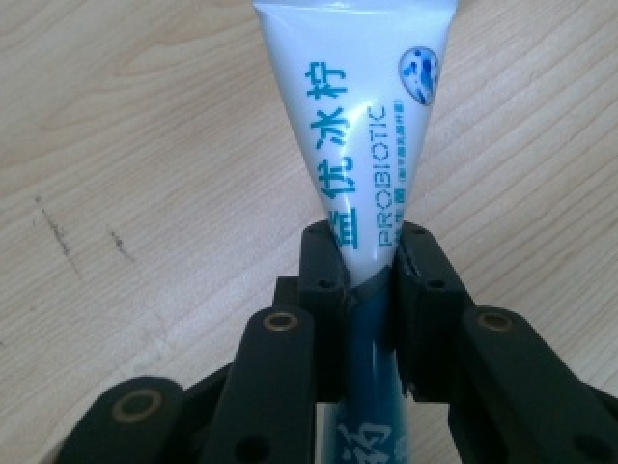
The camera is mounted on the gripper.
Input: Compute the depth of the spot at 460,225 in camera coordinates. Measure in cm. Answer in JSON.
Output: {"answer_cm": 16.5}
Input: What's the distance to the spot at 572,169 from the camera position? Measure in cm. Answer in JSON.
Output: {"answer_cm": 16.4}
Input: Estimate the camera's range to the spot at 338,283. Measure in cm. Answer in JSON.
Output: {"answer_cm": 7.9}
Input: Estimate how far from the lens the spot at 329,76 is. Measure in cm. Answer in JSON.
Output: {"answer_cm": 8.0}
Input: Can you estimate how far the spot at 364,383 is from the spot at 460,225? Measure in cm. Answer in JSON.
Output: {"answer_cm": 9.7}
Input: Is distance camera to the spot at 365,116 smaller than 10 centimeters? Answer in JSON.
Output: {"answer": true}
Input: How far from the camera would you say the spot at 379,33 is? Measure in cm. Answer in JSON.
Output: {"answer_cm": 7.8}
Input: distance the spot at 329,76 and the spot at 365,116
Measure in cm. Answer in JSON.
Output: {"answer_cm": 1.0}
